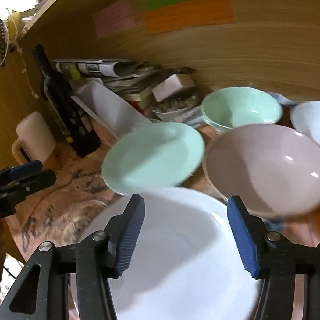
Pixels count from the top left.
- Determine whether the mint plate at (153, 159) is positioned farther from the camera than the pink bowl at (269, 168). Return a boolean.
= true
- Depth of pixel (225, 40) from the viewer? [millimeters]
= 311
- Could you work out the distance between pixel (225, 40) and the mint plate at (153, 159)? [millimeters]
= 282
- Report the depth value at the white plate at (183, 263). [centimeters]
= 17.9
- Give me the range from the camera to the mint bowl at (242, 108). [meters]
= 0.352
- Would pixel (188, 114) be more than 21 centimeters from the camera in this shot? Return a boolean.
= true
